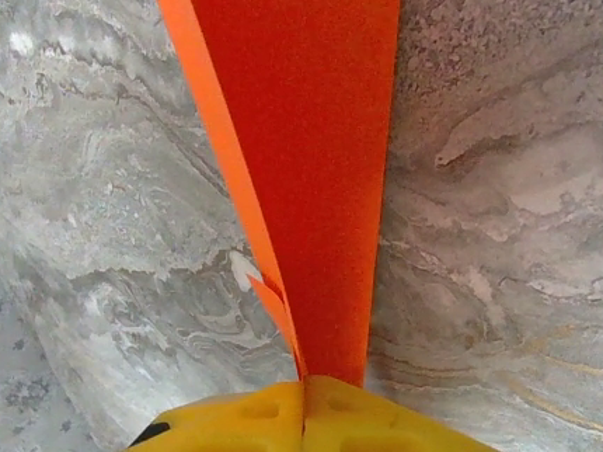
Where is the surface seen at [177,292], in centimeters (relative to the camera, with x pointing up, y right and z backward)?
(-3.3, -6.3, -27.8)

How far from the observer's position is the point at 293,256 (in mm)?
144

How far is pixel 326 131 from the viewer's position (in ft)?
0.433

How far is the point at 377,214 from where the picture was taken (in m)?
0.144

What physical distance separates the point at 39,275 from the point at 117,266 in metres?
0.199

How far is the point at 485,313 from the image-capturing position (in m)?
0.141

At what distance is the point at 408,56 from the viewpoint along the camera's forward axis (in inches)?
4.81

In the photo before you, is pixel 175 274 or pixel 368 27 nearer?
pixel 368 27

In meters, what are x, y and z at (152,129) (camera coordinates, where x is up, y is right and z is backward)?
(0.039, -0.061, -0.221)

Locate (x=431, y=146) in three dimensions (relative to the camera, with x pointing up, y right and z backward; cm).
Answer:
(1.9, 3.1, -12.9)

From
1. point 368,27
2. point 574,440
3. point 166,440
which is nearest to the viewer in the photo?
point 166,440

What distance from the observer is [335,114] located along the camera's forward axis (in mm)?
130

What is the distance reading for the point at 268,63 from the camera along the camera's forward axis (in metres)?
0.128

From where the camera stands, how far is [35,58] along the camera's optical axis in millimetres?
275

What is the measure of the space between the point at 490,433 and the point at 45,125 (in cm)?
27.4

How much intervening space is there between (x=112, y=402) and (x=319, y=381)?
18.14 inches

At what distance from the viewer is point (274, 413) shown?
0.264 feet

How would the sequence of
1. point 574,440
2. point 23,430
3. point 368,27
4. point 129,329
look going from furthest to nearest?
point 23,430 > point 129,329 > point 574,440 > point 368,27

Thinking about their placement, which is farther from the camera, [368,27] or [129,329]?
[129,329]

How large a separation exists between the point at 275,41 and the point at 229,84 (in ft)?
0.058

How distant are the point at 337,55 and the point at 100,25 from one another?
13.4 centimetres

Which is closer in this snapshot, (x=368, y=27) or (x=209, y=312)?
(x=368, y=27)

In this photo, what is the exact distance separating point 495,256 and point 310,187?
0.048m
